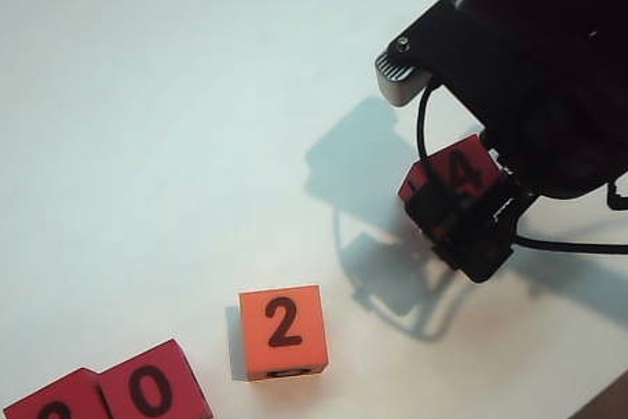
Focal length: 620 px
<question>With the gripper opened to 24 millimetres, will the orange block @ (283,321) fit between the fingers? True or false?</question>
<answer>False</answer>
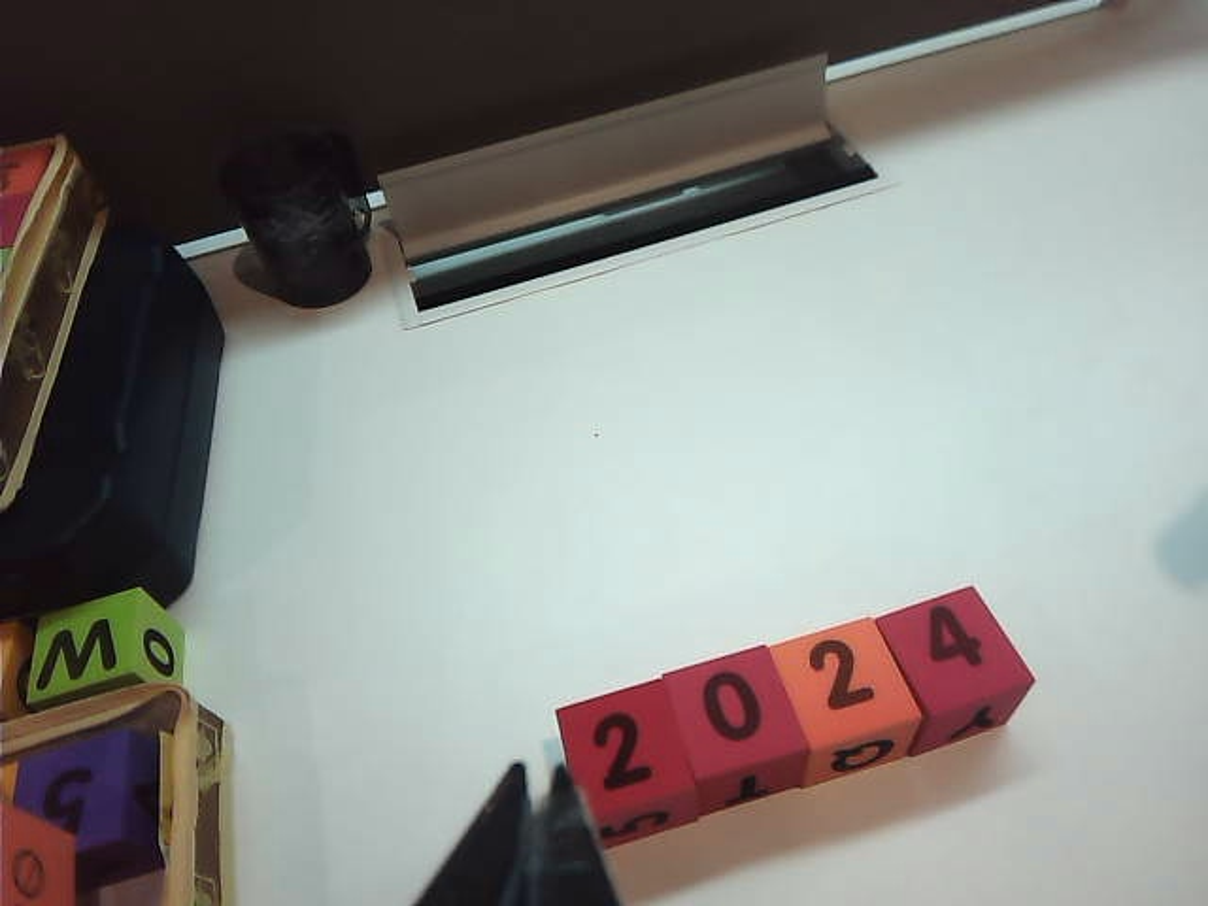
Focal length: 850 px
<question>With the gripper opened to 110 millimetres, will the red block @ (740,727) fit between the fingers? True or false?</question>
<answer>True</answer>
